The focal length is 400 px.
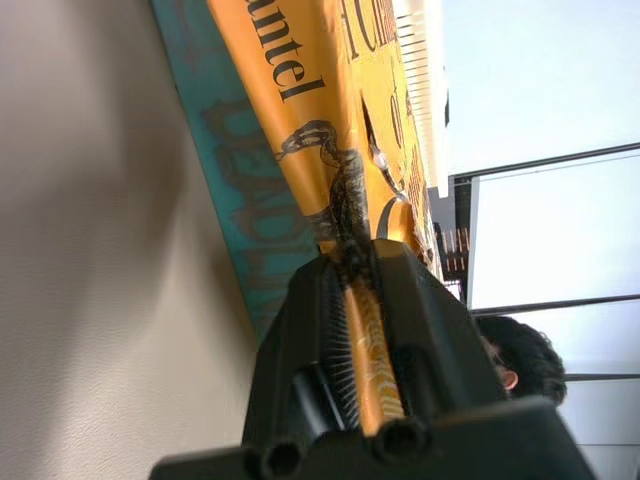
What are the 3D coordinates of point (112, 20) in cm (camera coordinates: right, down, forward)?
(-5.8, -6.2, 10.8)

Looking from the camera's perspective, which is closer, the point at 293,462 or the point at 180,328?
the point at 293,462

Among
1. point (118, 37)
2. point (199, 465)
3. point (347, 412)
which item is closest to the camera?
point (199, 465)

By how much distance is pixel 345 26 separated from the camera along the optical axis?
84 mm

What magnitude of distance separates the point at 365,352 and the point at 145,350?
6.0 cm

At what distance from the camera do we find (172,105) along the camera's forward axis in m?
0.13

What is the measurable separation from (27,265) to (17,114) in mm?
31

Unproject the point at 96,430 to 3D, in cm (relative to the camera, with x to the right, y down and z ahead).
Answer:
(-5.3, 4.4, 9.1)

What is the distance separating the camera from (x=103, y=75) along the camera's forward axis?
0.10m

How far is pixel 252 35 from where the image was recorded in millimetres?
79

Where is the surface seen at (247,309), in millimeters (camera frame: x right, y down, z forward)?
(-30, 28, 163)

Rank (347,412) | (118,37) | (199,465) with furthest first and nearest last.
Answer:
1. (118,37)
2. (347,412)
3. (199,465)

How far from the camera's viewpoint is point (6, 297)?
0.07 meters

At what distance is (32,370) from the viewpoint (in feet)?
0.26

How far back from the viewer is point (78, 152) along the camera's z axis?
0.09m

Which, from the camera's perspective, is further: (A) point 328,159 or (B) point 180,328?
(B) point 180,328

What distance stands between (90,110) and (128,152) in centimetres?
1.4

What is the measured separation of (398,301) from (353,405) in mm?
25

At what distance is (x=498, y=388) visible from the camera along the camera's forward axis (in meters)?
0.06

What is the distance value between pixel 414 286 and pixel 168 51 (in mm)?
114

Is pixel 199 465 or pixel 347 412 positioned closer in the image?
pixel 199 465

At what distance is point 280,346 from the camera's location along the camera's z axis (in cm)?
7.3
